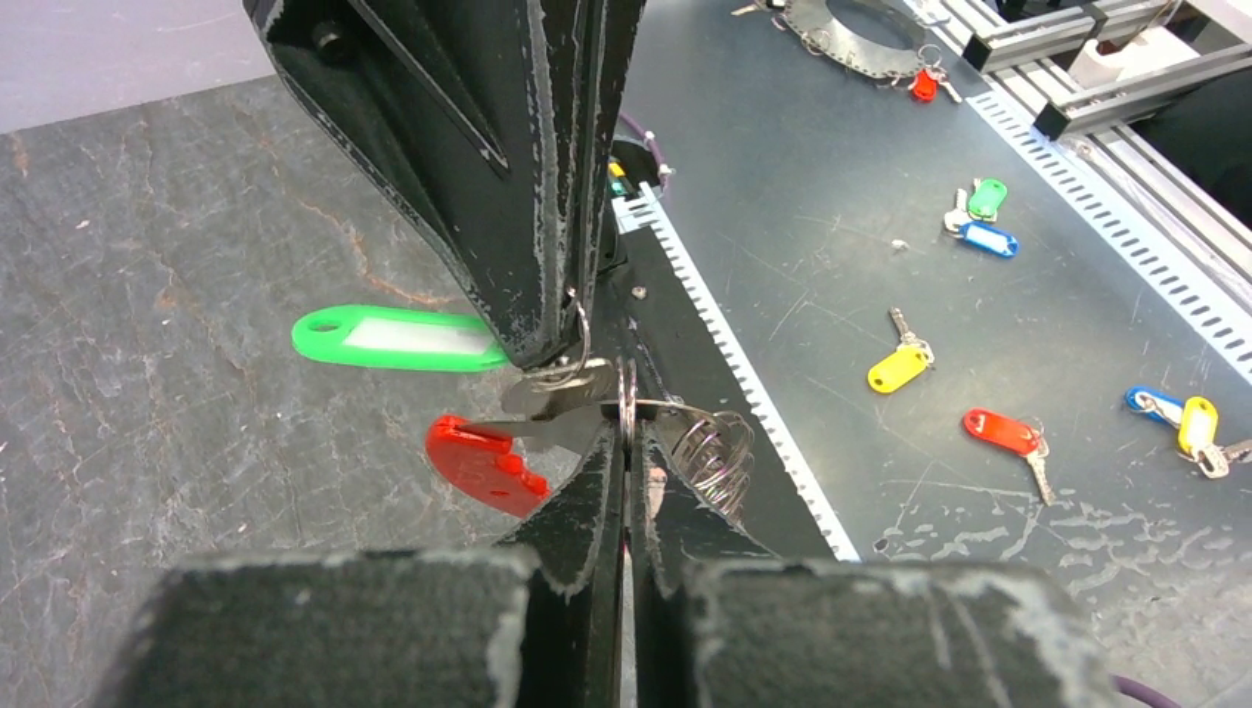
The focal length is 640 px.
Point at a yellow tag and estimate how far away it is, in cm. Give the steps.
Location: (898, 369)
Opposite edges: (871, 387), (922, 352)
Size in pixels = √((922 - 871)² + (387 - 352)²) = 62 px
Physical size ≈ 4.7 cm
Distance from the camera = focal length × physical size / size in pixels = 640 × 4.7 / 62 = 48.5 cm
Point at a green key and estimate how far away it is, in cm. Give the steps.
Location: (358, 335)
Opposite edges: (397, 368), (402, 311)
Size in pixels = √((402 - 397)² + (368 - 311)²) = 57 px
Physical size ≈ 1.2 cm
Distance from the camera = focal length × physical size / size in pixels = 640 × 1.2 / 57 = 13.5 cm
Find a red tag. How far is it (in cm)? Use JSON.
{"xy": [1001, 431], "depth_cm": 43.5}
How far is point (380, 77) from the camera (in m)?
0.12
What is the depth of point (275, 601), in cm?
3.2
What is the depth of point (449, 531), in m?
0.40
